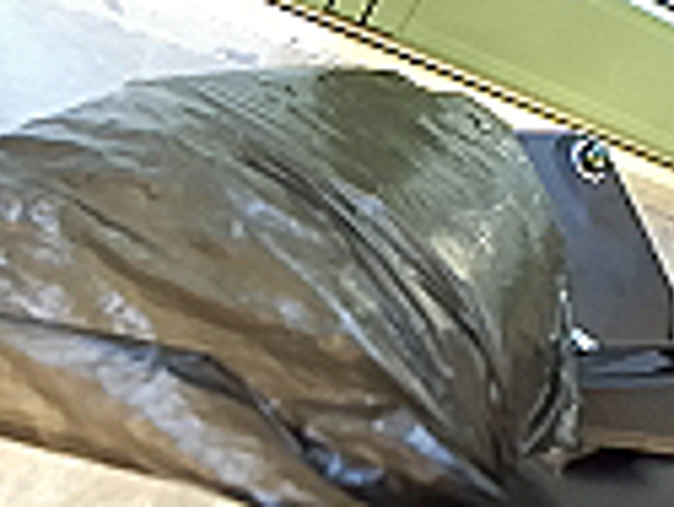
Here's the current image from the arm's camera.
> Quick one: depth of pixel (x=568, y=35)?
about 82.6 centimeters
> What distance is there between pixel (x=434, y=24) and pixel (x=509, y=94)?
about 23.3 centimeters
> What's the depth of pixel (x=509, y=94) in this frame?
about 98.2 centimeters
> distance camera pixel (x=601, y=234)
about 60.0 centimeters
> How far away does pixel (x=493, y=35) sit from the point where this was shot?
about 85.4 centimeters
